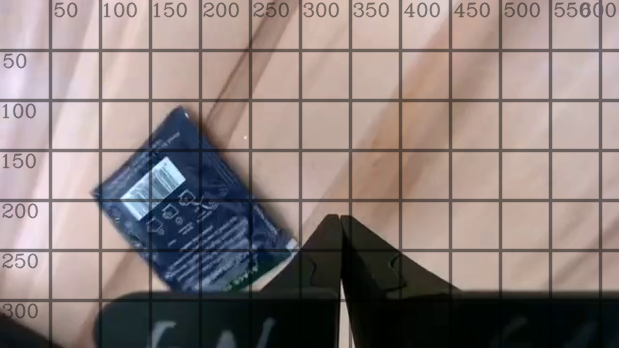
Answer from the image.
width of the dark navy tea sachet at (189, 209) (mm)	73
